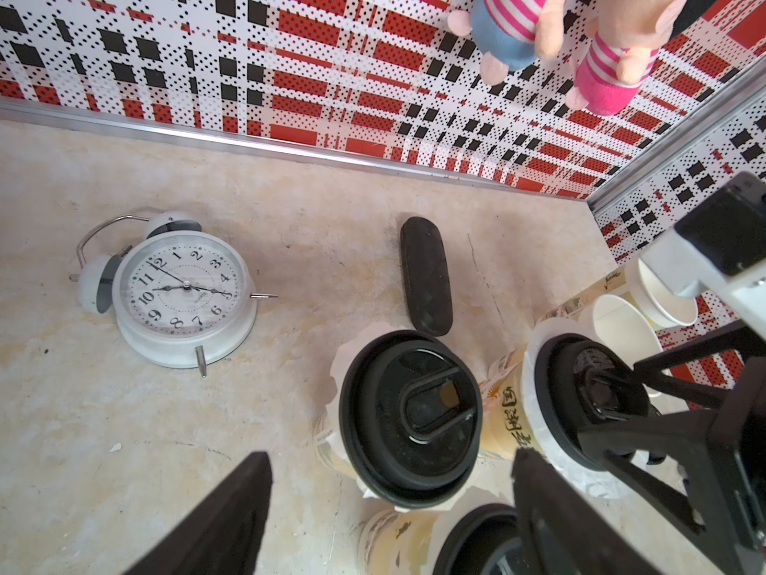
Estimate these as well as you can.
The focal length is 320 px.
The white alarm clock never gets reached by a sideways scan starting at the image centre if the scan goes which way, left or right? right
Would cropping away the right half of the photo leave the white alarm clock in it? yes
